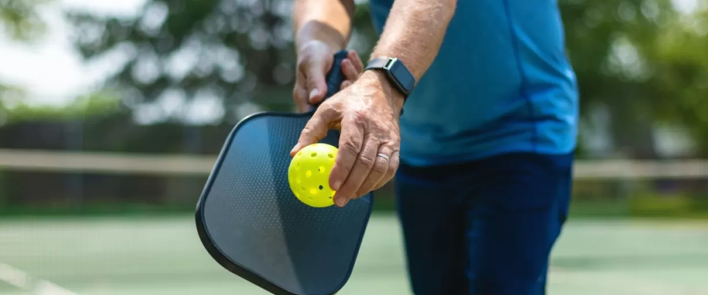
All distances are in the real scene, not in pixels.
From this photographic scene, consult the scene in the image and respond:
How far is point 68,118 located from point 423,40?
54.1 ft

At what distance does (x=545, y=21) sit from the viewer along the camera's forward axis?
2.53 meters

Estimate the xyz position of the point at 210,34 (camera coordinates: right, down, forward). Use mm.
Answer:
(-4525, -3565, 26208)

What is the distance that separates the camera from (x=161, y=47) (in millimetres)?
26416

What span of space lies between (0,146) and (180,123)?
377cm

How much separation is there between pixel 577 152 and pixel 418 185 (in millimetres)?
18352

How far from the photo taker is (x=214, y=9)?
26.1 m

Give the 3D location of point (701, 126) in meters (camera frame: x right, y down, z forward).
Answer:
(13.27, -0.79, 31.51)

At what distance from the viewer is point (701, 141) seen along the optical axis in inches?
1289

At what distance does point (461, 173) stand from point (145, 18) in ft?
82.0

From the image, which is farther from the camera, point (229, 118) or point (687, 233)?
point (229, 118)

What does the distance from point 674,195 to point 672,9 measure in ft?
26.3

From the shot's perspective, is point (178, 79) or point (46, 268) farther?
point (178, 79)

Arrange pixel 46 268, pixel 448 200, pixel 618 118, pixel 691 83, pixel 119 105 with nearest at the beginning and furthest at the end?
pixel 448 200 → pixel 46 268 → pixel 119 105 → pixel 618 118 → pixel 691 83

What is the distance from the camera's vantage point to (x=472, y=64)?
2495mm

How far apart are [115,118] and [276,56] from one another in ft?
28.2

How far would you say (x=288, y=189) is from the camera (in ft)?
6.61

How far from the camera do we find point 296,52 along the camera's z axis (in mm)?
2377

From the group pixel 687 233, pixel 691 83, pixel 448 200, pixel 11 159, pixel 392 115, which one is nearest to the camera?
pixel 392 115

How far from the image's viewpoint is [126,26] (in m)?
26.1

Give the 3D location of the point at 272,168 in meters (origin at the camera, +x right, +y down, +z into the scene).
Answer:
(-0.20, 0.05, 2.03)

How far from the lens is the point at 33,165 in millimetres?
10374

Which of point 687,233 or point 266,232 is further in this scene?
point 687,233
